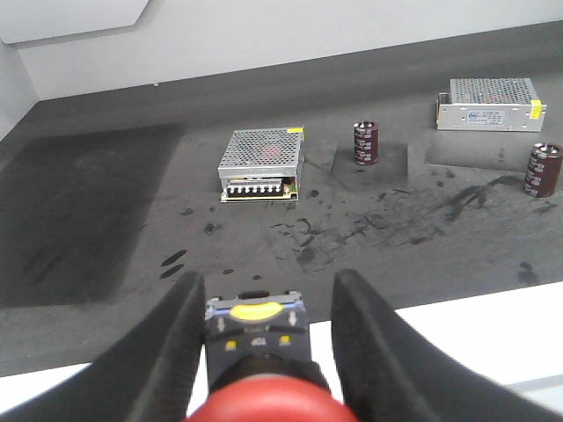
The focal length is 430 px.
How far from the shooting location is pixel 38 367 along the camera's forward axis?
0.366 meters

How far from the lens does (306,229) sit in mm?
474

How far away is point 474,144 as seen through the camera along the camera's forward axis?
1.896 ft

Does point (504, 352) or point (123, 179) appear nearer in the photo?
point (504, 352)

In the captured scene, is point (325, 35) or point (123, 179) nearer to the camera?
point (123, 179)

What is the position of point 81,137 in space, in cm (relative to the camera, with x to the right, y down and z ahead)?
(-33.2, -9.6, 76.9)

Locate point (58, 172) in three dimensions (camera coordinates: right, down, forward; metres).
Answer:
(-0.321, -0.029, 0.664)

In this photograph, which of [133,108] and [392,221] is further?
[133,108]

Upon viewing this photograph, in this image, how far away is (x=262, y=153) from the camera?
1.814 ft

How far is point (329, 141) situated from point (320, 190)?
12.9cm

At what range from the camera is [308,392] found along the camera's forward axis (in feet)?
0.261

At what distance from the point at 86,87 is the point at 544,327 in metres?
0.951

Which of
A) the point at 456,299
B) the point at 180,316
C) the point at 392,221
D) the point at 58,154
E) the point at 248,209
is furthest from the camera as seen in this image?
the point at 58,154

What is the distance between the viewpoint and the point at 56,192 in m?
0.616

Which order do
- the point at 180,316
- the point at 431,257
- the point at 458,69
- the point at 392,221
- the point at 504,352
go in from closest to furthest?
the point at 180,316 < the point at 504,352 < the point at 431,257 < the point at 392,221 < the point at 458,69

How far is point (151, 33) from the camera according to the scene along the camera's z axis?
919mm

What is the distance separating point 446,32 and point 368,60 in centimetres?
21.4

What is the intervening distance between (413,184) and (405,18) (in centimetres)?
58.6

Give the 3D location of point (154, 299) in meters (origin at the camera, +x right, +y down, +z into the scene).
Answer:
(-0.110, 0.102, 0.414)

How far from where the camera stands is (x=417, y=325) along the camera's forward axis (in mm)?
327

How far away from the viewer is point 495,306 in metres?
0.332

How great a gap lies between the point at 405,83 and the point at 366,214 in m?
0.405

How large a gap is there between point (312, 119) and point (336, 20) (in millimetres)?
347
